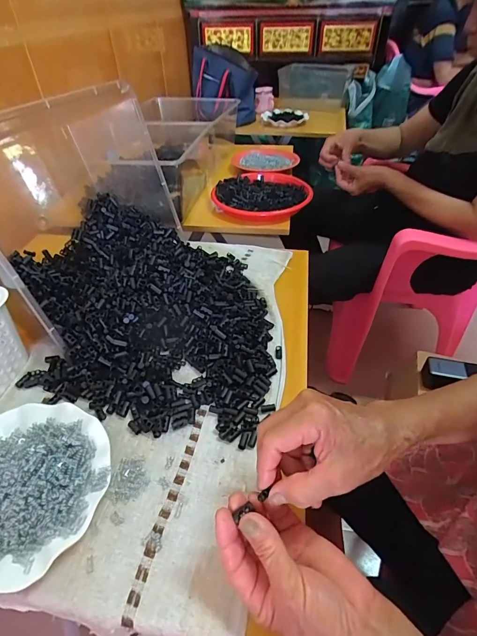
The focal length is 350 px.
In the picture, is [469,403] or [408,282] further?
[408,282]

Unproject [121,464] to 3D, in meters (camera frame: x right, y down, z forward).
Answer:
(-0.131, 0.164, 0.396)

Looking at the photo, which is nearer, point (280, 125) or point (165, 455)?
point (165, 455)

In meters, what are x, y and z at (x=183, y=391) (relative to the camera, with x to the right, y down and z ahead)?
(-0.072, 0.096, 0.462)

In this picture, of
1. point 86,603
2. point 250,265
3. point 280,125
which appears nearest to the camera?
point 86,603

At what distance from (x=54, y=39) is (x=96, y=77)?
32.5 cm

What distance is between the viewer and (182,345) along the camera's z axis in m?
0.51

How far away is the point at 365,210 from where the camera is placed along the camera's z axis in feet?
3.16

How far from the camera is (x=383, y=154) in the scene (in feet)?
3.32

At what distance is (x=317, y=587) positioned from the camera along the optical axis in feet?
0.85

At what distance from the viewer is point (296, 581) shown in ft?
0.84

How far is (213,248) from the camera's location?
0.71 m

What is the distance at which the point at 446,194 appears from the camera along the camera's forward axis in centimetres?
76.9

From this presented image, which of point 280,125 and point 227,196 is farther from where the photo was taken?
point 280,125

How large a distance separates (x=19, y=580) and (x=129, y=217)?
20.16 inches

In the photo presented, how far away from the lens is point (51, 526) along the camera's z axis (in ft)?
1.08

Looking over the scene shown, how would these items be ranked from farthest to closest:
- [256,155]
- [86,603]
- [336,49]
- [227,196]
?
[336,49] > [256,155] > [227,196] > [86,603]

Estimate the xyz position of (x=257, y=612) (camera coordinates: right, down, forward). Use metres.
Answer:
(0.014, 0.226, 0.272)

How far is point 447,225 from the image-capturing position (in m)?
0.78

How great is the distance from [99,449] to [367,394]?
0.86 m

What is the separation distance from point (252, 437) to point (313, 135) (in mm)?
1299

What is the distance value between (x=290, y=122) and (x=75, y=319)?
1.22m

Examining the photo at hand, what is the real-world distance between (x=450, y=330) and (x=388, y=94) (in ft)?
3.88
